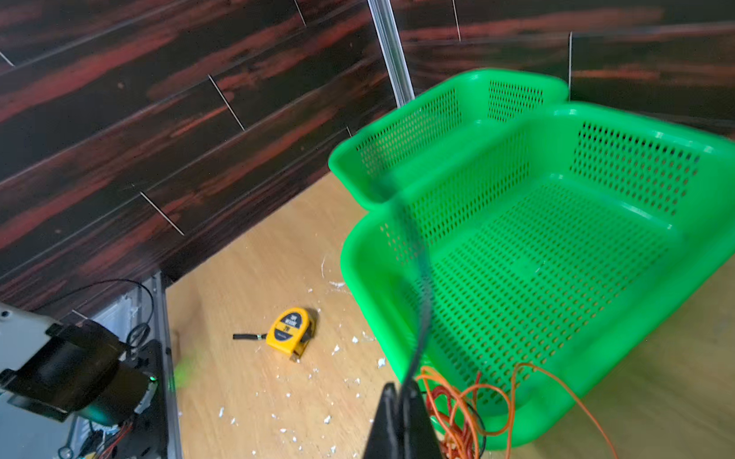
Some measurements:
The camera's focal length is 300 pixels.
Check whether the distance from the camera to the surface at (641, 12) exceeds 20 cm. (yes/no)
yes
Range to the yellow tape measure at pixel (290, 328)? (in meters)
0.42 m
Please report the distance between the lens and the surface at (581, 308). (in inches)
12 in
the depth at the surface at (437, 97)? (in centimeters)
61 cm
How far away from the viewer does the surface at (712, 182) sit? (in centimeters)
27 cm
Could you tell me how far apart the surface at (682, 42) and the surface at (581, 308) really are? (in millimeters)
343 mm
